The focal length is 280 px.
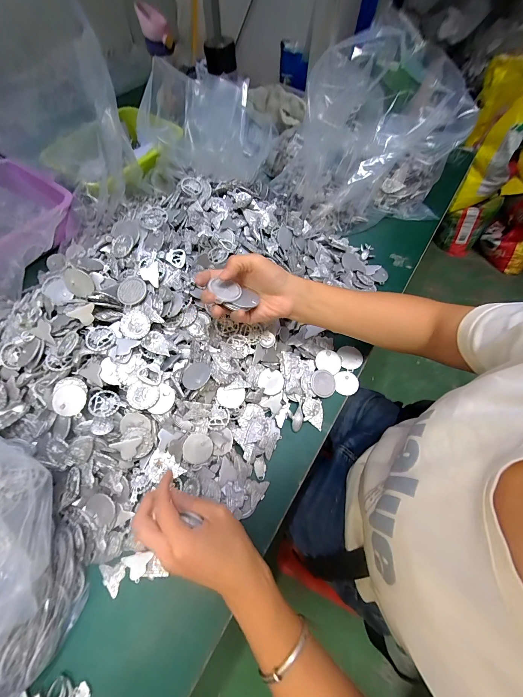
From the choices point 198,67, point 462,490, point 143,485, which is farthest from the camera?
point 198,67

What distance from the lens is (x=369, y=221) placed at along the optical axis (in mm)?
571

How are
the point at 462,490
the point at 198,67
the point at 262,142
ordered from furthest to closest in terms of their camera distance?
the point at 198,67, the point at 262,142, the point at 462,490

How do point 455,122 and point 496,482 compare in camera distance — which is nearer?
point 496,482

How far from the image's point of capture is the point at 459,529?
0.654 feet

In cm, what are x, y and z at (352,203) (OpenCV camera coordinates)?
(18.8, -29.8, 57.4)

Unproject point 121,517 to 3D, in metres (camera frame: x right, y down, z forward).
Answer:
(-0.163, 0.196, 0.325)

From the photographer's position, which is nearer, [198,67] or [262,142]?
[262,142]

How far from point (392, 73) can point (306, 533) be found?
0.728 meters

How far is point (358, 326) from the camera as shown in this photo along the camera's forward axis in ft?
1.219

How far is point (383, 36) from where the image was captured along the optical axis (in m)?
0.374

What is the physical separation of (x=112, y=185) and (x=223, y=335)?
0.354 m

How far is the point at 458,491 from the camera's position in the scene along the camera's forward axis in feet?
0.710

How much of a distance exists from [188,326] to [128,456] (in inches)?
7.22

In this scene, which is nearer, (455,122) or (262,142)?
(455,122)

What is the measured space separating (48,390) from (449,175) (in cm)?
98.8

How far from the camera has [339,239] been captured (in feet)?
1.879

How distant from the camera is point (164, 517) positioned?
25.0 centimetres

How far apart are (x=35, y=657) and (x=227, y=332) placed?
36.9 centimetres

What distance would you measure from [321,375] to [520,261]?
1.723m

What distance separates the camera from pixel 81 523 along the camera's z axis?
1.043 ft

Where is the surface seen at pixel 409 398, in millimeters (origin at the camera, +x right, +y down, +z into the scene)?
(690, 234, 1303)

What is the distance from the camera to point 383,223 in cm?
60.7
